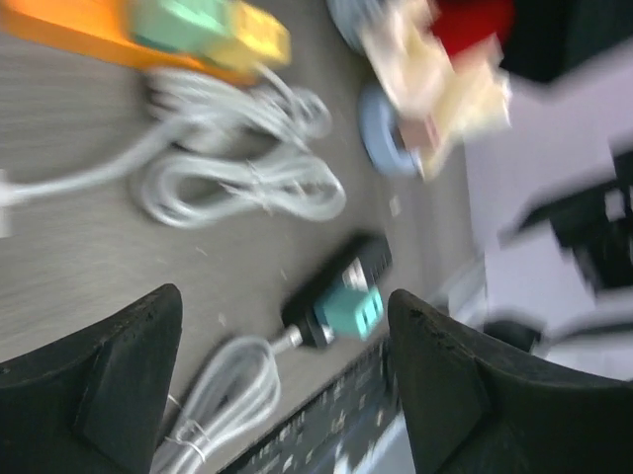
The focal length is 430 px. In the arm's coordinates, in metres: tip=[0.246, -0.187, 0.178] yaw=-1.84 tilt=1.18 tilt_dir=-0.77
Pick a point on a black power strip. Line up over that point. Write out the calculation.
Black power strip: pixel (355, 269)
Where the gripper would land: (79, 281)
Gap right in the image ≈ 0.257 m
Gap up in the image ≈ 0.009 m
Image right, in the arm's axes = (cos(yaw), sin(yaw)) = (cos(-1.84), sin(-1.84)) = (-0.266, -0.964)
Image up, in the arm's axes = (-sin(yaw), cos(yaw)) = (0.964, -0.266)
Move = gap right × image right + gap up × image up = 0.257 × (-0.266, -0.964) + 0.009 × (0.964, -0.266) = (-0.060, -0.250) m
New position = tip + move = (0.246, -0.187) + (-0.060, -0.250) = (0.186, -0.437) m
Distance to move = √((-0.060)² + (-0.250)²) = 0.257 m
Lined up before moving (within 0.02 m)? 0.257 ≥ 0.02, so no
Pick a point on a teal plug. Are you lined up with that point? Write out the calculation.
Teal plug: pixel (349, 310)
Where the gripper would land: (79, 281)
Gap right in the image ≈ 0.192 m
Gap up in the image ≈ -0.026 m
Image right, in the arm's axes = (cos(yaw), sin(yaw)) = (cos(-1.84), sin(-1.84)) = (-0.266, -0.964)
Image up, in the arm's axes = (-sin(yaw), cos(yaw)) = (0.964, -0.266)
Move = gap right × image right + gap up × image up = 0.192 × (-0.266, -0.964) + (-0.026) × (0.964, -0.266) = (-0.076, -0.178) m
New position = tip + move = (0.246, -0.187) + (-0.076, -0.178) = (0.170, -0.365) m
Distance to move = √((-0.076)² + (-0.178)²) = 0.194 m
Lined up (within 0.02 m)? 0.194 ≥ 0.02, so no
